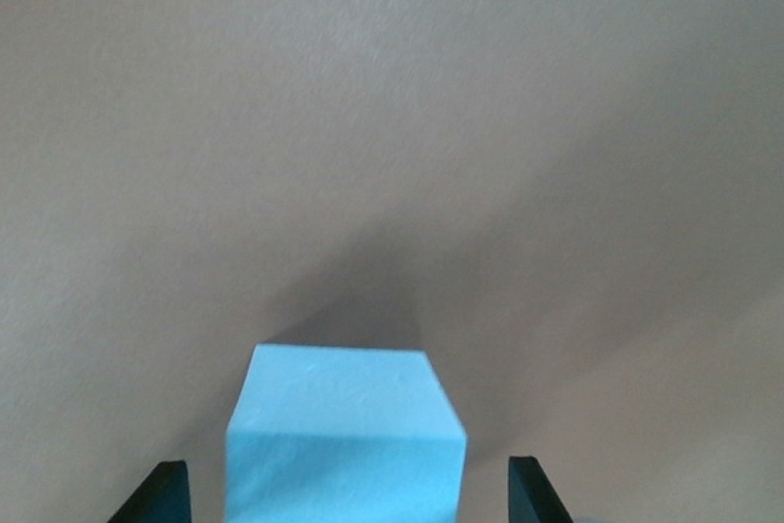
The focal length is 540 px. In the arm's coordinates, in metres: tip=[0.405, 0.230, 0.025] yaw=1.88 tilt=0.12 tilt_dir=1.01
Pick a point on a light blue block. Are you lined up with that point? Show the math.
Light blue block: pixel (344, 473)
Spot straight below the gripper: (349, 467)
Error right in the image ≈ -0.001 m
Error up in the image ≈ 0.016 m
Image right, in the arm's axes = (cos(yaw), sin(yaw)) = (cos(1.88), sin(1.88)) = (-0.304, 0.953)
Image up, in the arm's axes = (-sin(yaw), cos(yaw)) = (-0.953, -0.304)
Move = error right × image right + error up × image up = -0.001 × (-0.304, 0.953) + 0.016 × (-0.953, -0.304) = (-0.015, -0.006) m
Target = tip + move = (0.405, 0.230) + (-0.015, -0.006) = (0.390, 0.224) m
Distance to move = √((-0.015)² + (-0.006)²) = 0.016 m
Lined up (within 0.02 m)? 0.016 < 0.02, so yes
